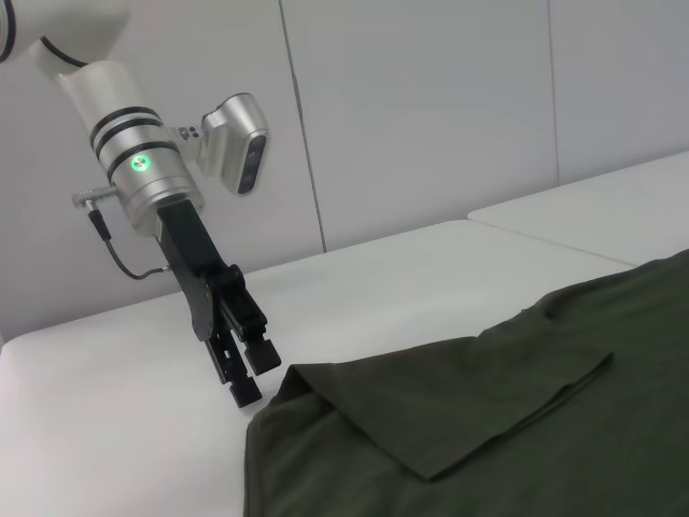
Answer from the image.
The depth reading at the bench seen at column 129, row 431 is 0.48 metres.
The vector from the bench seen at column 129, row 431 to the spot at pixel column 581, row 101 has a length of 0.81 metres.
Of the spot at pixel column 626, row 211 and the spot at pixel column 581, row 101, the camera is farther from the spot at pixel column 581, row 101.
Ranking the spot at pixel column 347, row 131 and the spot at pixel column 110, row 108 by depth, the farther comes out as the spot at pixel column 347, row 131.
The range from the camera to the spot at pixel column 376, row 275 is 0.74 metres.
